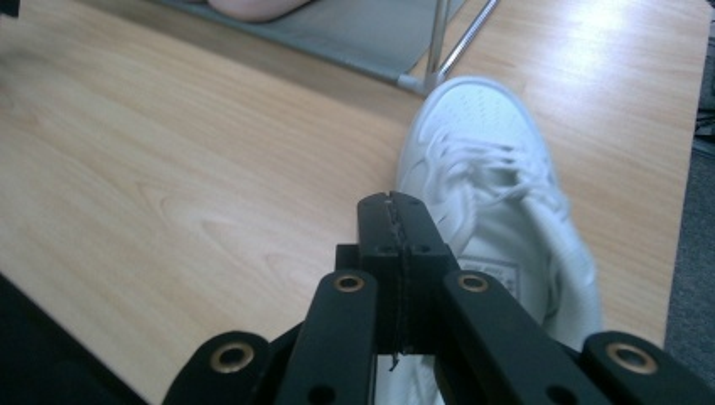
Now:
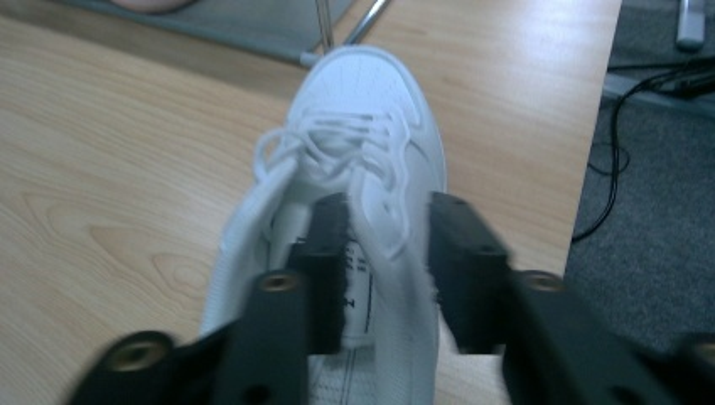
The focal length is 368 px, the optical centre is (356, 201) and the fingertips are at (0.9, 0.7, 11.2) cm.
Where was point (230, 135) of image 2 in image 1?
[332, 146]
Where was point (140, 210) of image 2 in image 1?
[250, 210]
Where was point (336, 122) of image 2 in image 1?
[482, 150]
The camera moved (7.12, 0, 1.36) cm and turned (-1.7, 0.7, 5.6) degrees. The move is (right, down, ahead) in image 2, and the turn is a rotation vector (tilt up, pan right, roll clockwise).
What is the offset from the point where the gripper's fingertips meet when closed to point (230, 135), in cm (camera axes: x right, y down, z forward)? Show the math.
In image 1: (332, 146)
Lens distortion: small
Corrected for the turn = (332, 146) rotated by (1.7, -0.7, -5.6) degrees = (322, 138)
Parallax in x = 322 − 230 = 92 px
Pixels from centre = 322 − 356 = -34 px
Depth = (focal length × move right − pixels from centre × move ahead) ÷ parallax = (368 × 7.12 − (-34) × 1.36) ÷ 92 = (2620.16 − (-46.24)) ÷ 92 = 2666.4 ÷ 92 = 29.0 cm
Right of the camera = (x − centre x) × depth ÷ focal length = (230 − 356) × 29.0 ÷ 368 = -9.9 cm
Down from the camera = (y − centre y) × depth ÷ focal length = (135 − 201) × 29.0 ÷ 368 = -5.2 cm
From the fingertips = (right, down, depth) − fingertips = (-9.9, -5.2, 29.0) − (0.9, 0.7, 11.2) = (-10.8, -5.9, 17.8) cm
Would closing now pinch that exact spot? no
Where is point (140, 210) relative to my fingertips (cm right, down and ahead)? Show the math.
In image 1: (250, 210)
Lens distortion: small
Corrected for the turn = (250, 210) rotated by (1.7, -0.7, -5.6) degrees = (246, 210)
Parallax in x = 246 − 140 = 106 px
Pixels from centre = 246 − 356 = -110 px
Depth = (focal length × move right − pixels from centre × move ahead) ÷ parallax = (368 × 7.12 − (-110) × 1.36) ÷ 106 = (2620.16 − (-149.6)) ÷ 106 = 2769.76 ÷ 106 = 26.1 cm
Right of the camera = (x − centre x) × depth ÷ focal length = (140 − 356) × 26.1 ÷ 368 = -15.3 cm
Down from the camera = (y − centre y) × depth ÷ focal length = (210 − 201) × 26.1 ÷ 368 = 0.6 cm
From the fingertips = (right, down, depth) − fingertips = (-15.3, 0.6, 26.1) − (0.9, 0.7, 11.2) = (-16.2, -0.1, 14.9) cm
Would closing now pinch that exact spot? no
